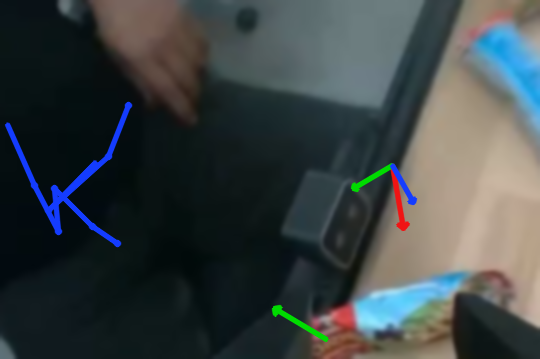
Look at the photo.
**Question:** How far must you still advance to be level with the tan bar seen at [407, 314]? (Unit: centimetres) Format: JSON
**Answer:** {"value_cm": 13.1}

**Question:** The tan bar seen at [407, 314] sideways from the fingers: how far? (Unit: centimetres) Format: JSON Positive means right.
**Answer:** {"right_cm": 2.2}

